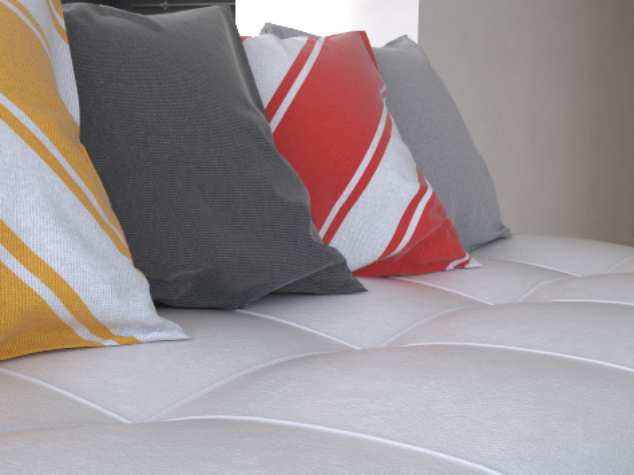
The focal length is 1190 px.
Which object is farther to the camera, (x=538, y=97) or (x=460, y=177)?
(x=538, y=97)

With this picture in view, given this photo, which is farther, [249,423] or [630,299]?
[630,299]

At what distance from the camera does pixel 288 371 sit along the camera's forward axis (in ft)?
3.78

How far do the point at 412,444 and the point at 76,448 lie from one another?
0.83ft

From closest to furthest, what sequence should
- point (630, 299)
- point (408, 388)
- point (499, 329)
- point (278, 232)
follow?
point (408, 388), point (499, 329), point (278, 232), point (630, 299)

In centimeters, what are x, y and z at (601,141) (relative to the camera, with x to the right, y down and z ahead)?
(137, -46, 563)

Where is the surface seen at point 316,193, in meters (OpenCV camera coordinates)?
(0.00, -0.06, 1.72)

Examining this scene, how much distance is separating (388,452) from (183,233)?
0.58 meters

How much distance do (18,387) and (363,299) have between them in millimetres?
603

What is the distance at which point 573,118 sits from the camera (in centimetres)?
527

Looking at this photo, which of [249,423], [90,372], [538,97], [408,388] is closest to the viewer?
[249,423]

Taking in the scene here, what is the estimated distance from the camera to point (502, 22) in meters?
4.52

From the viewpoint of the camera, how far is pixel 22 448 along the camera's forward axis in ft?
2.76

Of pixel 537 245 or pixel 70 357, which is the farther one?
pixel 537 245

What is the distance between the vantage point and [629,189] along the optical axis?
6.06 meters

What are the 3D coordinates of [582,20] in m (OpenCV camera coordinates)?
(1.21, -0.98, 5.29)

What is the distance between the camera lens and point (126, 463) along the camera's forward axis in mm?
801

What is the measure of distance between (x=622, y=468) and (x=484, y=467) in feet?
0.50

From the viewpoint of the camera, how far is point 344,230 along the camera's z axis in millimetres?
1756

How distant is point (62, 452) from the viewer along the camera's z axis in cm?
83

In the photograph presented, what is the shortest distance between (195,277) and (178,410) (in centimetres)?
38

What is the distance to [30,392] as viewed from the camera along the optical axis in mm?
1081

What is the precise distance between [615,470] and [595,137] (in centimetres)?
476
